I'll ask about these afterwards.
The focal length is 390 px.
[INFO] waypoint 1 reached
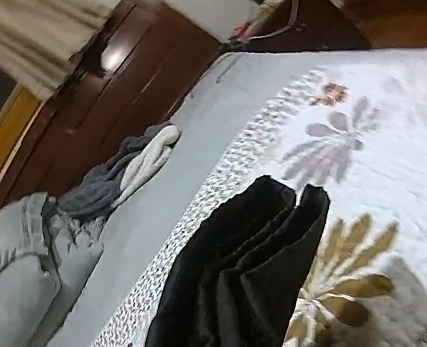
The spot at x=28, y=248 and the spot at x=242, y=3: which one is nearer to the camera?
The spot at x=28, y=248
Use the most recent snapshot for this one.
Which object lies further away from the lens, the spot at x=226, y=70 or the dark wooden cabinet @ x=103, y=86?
The dark wooden cabinet @ x=103, y=86
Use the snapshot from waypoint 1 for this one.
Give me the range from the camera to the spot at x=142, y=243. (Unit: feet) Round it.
About 3 ft
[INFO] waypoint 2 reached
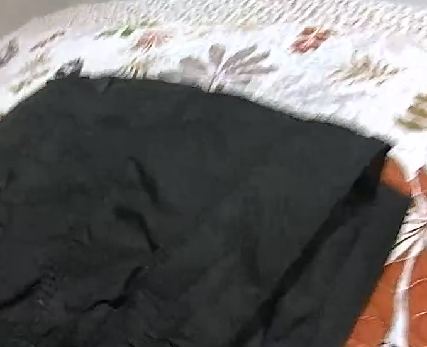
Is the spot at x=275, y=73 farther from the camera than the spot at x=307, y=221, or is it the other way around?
The spot at x=275, y=73
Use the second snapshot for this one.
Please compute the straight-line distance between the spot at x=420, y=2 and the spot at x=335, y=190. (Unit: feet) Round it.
About 2 ft
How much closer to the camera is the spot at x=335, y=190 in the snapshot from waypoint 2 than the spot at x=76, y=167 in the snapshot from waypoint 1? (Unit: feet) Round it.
6 ft
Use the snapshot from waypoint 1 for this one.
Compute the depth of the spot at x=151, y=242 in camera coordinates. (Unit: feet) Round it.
About 3 ft
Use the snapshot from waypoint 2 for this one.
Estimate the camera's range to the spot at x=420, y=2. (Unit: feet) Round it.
About 2 ft
